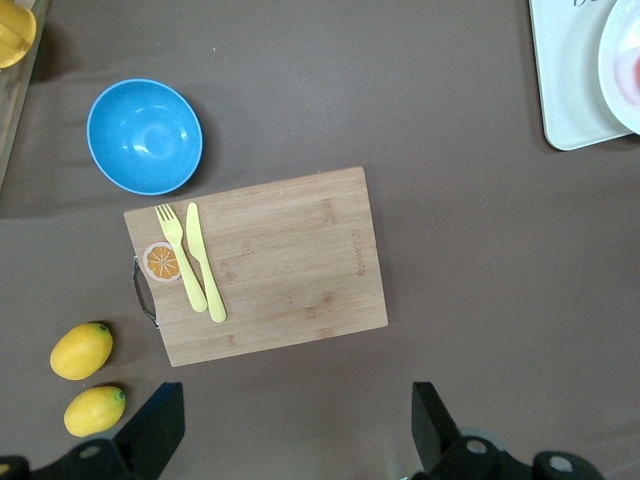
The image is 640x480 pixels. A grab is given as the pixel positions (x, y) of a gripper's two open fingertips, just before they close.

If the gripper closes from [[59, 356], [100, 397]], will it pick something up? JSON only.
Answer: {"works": false, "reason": "finger_hits_object"}

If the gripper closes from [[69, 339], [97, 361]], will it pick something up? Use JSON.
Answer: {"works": false, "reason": "too_narrow"}

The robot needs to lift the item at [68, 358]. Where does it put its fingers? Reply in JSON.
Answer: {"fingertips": [[62, 326], [109, 368]]}

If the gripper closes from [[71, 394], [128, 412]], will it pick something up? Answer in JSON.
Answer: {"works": true}

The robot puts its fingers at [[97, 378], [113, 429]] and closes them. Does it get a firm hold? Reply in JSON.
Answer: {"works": true}

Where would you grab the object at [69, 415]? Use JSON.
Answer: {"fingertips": [[75, 388], [120, 425]]}

